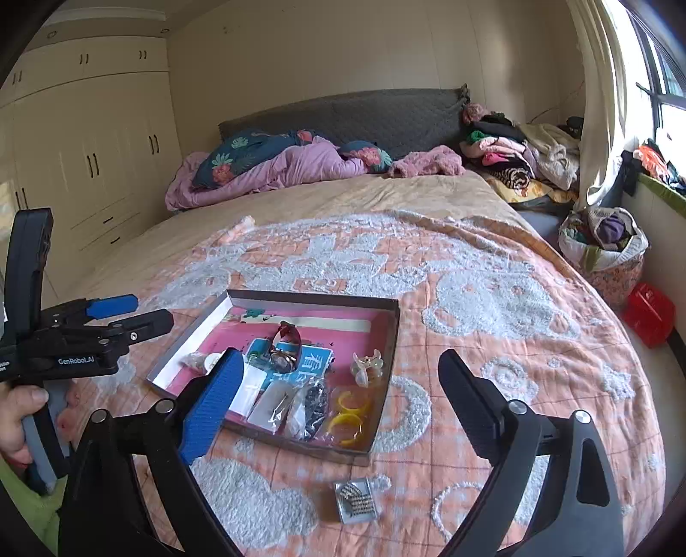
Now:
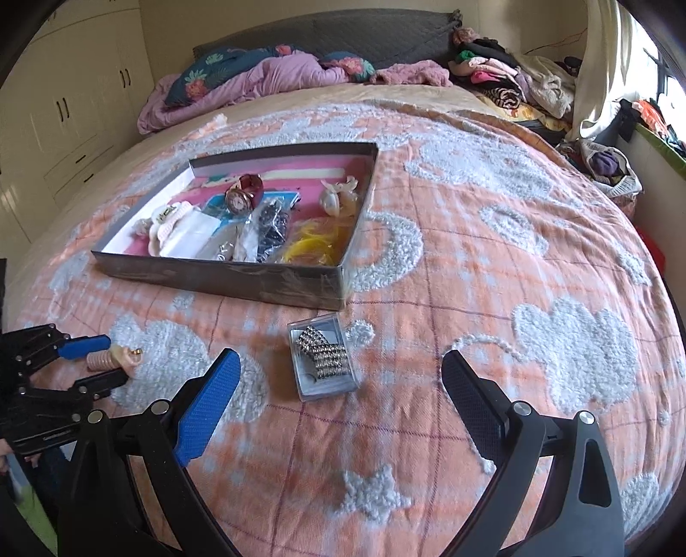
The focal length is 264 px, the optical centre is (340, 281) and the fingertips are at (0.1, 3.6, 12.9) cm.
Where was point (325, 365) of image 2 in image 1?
[358, 508]
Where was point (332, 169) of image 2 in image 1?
[360, 320]
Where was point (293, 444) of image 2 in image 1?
[335, 548]
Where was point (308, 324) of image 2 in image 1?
[347, 481]
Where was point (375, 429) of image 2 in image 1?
[388, 541]
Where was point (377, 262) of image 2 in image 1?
[395, 428]
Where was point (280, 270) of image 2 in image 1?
[327, 450]
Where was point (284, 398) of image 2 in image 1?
[329, 521]
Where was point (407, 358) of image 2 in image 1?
[412, 499]
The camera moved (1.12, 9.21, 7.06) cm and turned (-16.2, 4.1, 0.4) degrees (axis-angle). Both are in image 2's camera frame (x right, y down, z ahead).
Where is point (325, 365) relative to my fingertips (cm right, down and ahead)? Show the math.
In image 1: (358, 508)
Lens distortion: too large to triangulate
Depth by eye ≈ 13.4 cm
Right of the camera = (x - centre x) × depth / focal length = (325 - 340) × 13.4 / 264 = -0.8 cm
Down from the camera = (y - centre y) × depth / focal length = (365 - 281) × 13.4 / 264 = 4.3 cm
Offset = (right, down, depth) - fingertips = (-0.8, 4.3, 13.4) - (0.1, 3.6, 12.9) = (-0.9, 0.7, 0.5) cm
Is that point where the fingertips would close? yes
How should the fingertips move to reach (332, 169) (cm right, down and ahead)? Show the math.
In image 1: (360, 320)
Lens distortion: too large to triangulate
Depth by eye ≈ 31.7 cm
Right of the camera ≈ -1.0 cm
Down from the camera ≈ -14.4 cm
Offset = (right, down, depth) - fingertips = (-1.0, -14.4, 31.7) - (0.1, 3.6, 12.9) = (-1.1, -18.0, 18.8) cm
Is that point where the fingertips would close? no
